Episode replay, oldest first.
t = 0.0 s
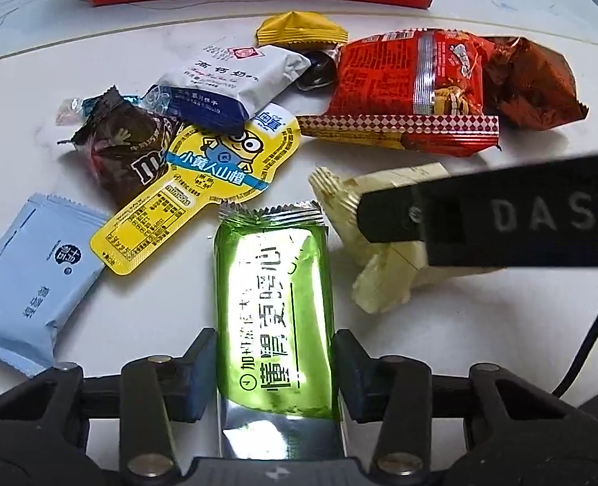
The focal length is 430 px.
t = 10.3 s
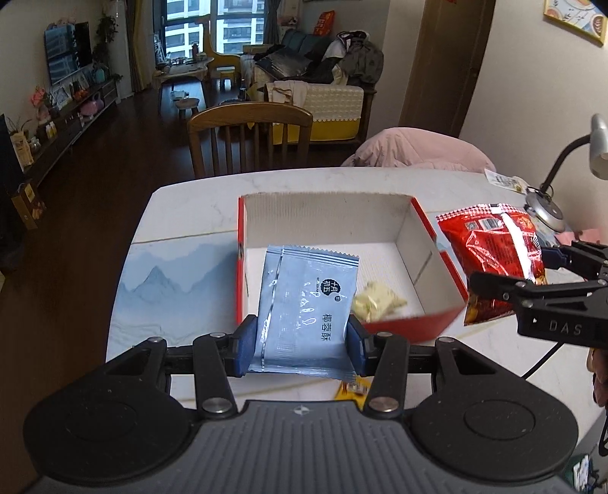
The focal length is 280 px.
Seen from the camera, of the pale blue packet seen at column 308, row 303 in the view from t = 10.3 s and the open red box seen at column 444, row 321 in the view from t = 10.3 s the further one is the open red box.
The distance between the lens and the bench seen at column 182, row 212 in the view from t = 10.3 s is 0.534 meters.
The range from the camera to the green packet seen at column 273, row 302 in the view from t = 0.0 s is 0.152 meters.
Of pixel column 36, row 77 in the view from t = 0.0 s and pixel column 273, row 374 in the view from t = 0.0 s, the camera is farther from pixel column 36, row 77 in the view from t = 0.0 s.
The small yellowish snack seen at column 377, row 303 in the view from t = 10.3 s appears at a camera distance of 0.371 meters.
